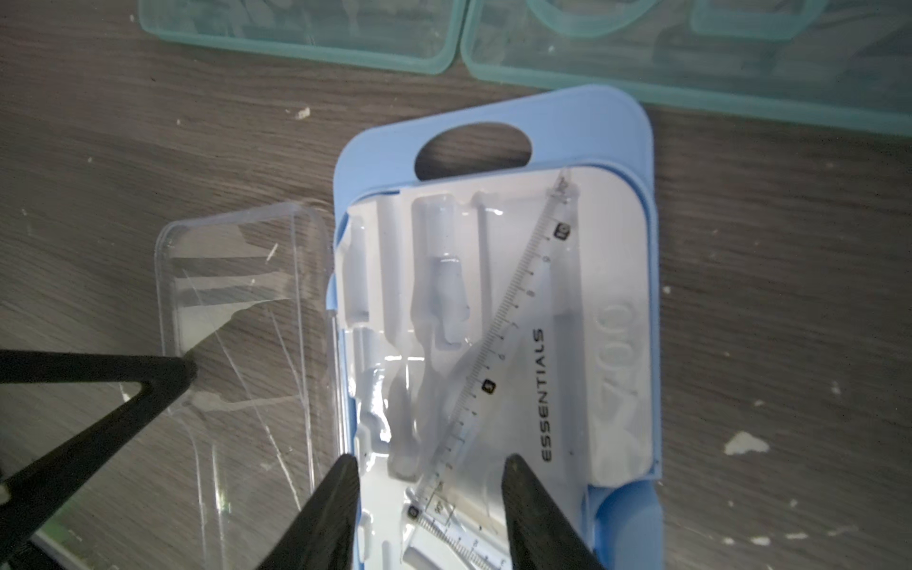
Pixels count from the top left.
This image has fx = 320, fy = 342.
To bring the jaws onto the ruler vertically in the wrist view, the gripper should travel 2.4 centimeters down.
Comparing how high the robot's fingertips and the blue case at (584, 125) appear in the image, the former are lower.
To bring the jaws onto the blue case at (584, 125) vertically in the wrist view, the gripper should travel 8.6 centimeters up.
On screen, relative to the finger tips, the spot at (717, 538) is lower.
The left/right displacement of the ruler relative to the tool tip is 0.5 centimeters to the left.
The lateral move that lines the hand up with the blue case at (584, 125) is 3.9 centimeters to the right.
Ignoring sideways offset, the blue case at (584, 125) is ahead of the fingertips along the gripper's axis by 3.7 centimeters.
